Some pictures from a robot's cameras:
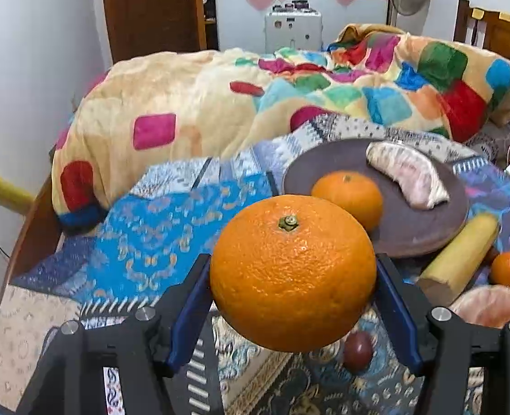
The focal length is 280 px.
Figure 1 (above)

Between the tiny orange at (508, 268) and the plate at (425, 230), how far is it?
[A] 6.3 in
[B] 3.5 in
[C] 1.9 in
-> [B] 3.5 in
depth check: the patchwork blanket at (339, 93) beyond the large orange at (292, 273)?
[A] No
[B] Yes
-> [B] Yes
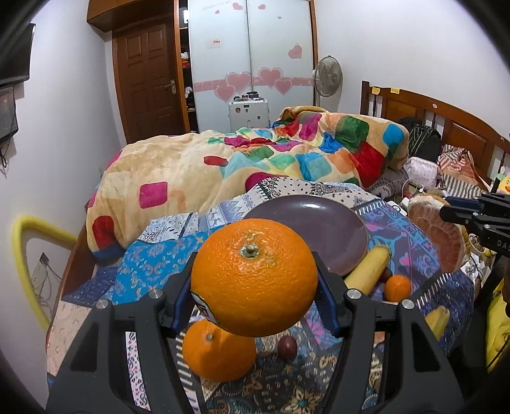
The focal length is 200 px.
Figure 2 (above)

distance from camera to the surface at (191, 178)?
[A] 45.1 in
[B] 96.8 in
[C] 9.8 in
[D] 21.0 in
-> [D] 21.0 in
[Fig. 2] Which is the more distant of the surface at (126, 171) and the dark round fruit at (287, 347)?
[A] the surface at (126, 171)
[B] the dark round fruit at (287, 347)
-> [A] the surface at (126, 171)
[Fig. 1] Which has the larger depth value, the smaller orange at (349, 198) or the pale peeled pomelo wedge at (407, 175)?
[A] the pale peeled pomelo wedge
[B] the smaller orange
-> [A] the pale peeled pomelo wedge
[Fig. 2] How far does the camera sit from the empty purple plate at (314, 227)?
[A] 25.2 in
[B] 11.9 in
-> [B] 11.9 in
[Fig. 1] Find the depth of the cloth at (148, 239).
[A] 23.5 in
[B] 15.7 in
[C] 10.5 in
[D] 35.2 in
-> [C] 10.5 in
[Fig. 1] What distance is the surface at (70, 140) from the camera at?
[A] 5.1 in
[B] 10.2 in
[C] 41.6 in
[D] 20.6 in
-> [D] 20.6 in
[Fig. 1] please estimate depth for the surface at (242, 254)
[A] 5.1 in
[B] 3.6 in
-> [B] 3.6 in
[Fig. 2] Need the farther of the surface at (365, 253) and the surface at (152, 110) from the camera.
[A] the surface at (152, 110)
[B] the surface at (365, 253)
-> [A] the surface at (152, 110)
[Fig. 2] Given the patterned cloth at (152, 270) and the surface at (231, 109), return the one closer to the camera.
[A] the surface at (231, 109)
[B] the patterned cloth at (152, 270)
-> [B] the patterned cloth at (152, 270)
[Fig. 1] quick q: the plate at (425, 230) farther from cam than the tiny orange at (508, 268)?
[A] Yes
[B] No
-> [A] Yes
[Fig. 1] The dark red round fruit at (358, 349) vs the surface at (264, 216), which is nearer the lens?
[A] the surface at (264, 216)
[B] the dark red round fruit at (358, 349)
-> [A] the surface at (264, 216)
